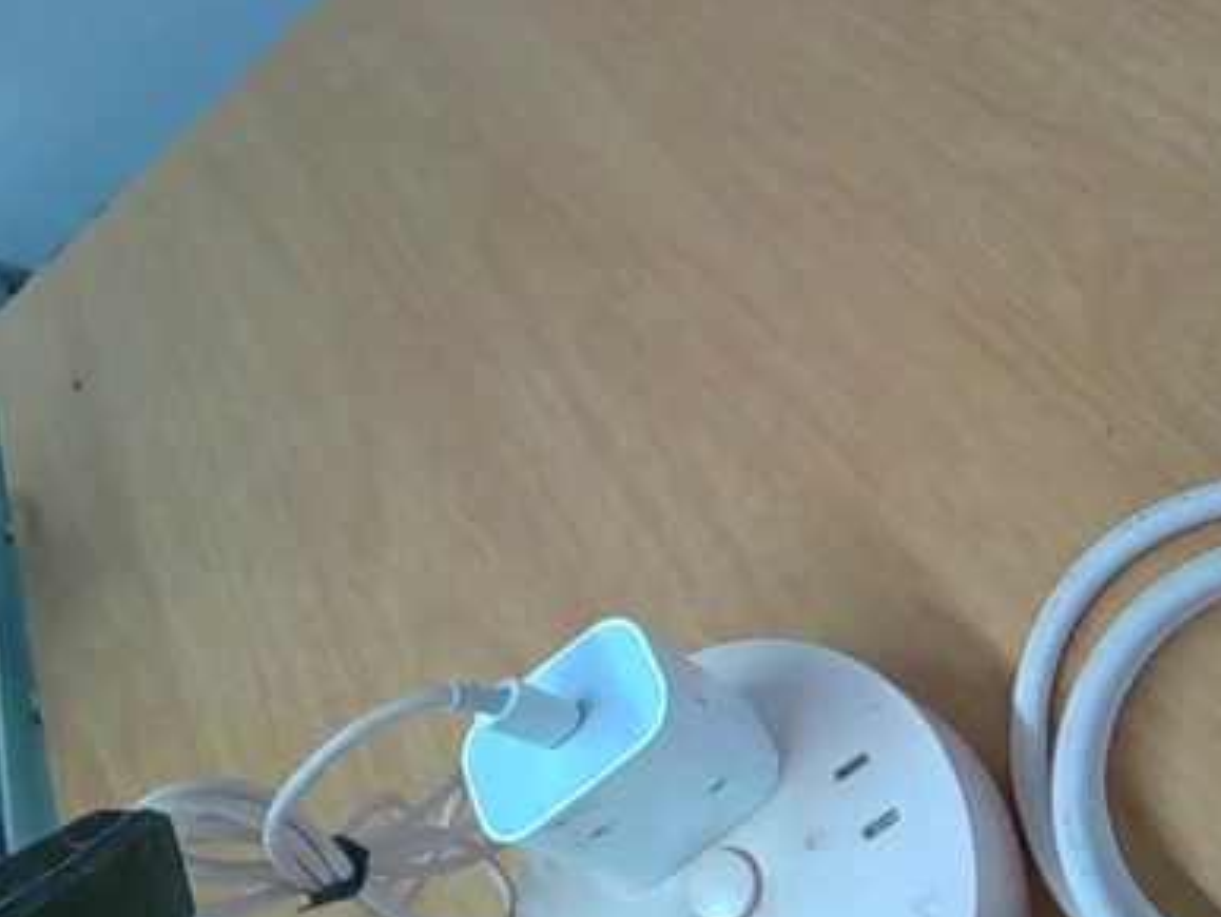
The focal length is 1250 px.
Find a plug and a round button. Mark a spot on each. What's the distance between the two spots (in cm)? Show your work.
Plug: at (665, 760), depth ≈ 21.4 cm
Round button: at (729, 874), depth ≈ 23.4 cm
Gap across the image ≈ 2.9 cm
Depth gap = 23.4 - 21.4 = 2.0 cm
Straight-line distance = √(gap across the image² + depth gap²) = √(2.9² + 2.0²) = 3.5 cm
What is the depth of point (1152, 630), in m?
0.237
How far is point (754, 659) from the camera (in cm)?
25.5
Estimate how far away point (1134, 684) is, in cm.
24.4
